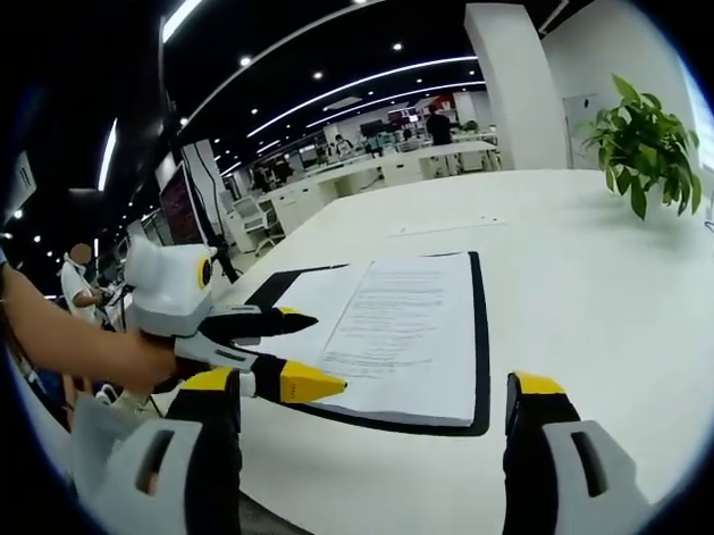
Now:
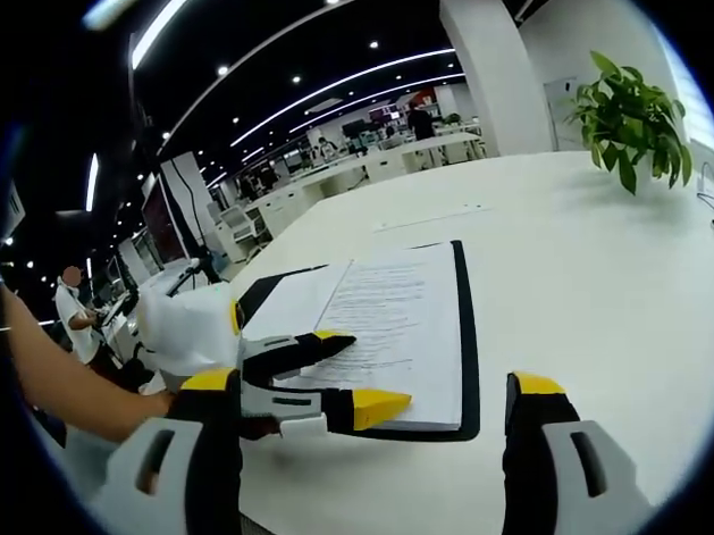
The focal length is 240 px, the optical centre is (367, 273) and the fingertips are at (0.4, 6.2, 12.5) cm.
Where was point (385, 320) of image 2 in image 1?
[404, 323]
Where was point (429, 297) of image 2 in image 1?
[446, 303]
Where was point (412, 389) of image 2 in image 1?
[428, 387]
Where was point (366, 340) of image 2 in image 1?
[386, 340]
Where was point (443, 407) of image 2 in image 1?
[457, 404]
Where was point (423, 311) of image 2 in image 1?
[441, 317]
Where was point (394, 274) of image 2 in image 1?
[413, 279]
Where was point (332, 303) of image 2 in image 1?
[352, 303]
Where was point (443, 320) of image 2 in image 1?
[459, 326]
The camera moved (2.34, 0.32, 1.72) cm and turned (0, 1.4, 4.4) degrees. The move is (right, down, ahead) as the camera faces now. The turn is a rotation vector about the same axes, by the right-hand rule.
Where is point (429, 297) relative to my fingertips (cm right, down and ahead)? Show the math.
Same point in image 1: (446, 303)
Lens distortion: too large to triangulate
Depth by eye ≈ 28.9 cm
Right of the camera = (x − centre x) × depth ÷ focal length = (429 − 367) × 28.9 ÷ 240 = 7.5 cm
Down from the camera = (y − centre y) × depth ÷ focal length = (297 − 273) × 28.9 ÷ 240 = 2.9 cm
From the fingertips = (right, down, depth) − fingertips = (7.5, 2.9, 28.9) − (0.4, 6.2, 12.5) = (7.1, -3.3, 16.4) cm
Between the fingers? no
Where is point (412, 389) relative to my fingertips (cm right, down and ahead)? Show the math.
Same point in image 1: (428, 387)
Lens distortion: too large to triangulate
Depth by eye ≈ 18.9 cm
Right of the camera ≈ 3.8 cm
Down from the camera ≈ 10.1 cm
From the fingertips = (right, down, depth) − fingertips = (3.8, 10.1, 18.9) − (0.4, 6.2, 12.5) = (3.4, 3.9, 6.4) cm
Between the fingers? no
